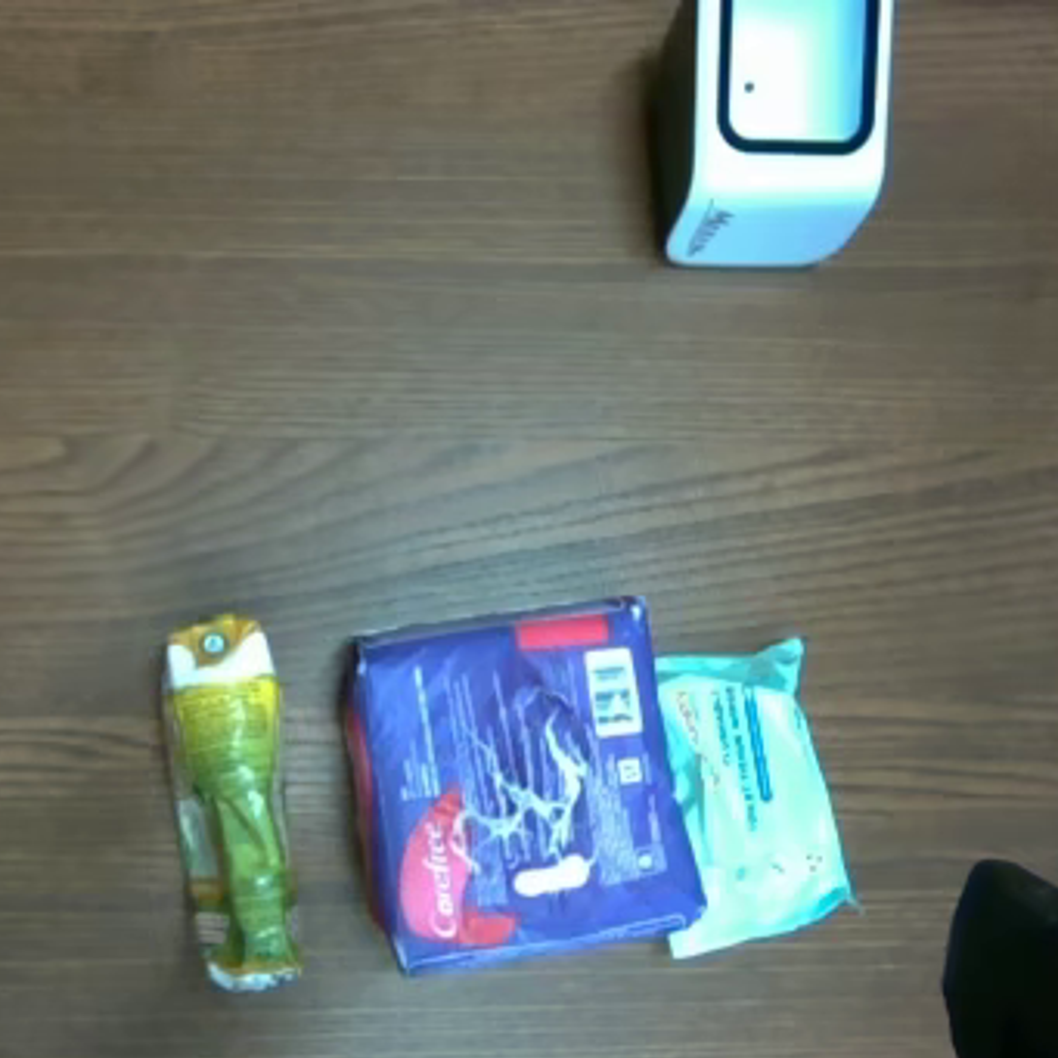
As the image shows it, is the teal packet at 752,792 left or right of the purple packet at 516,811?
Right
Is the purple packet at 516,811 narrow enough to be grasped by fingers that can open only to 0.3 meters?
Yep
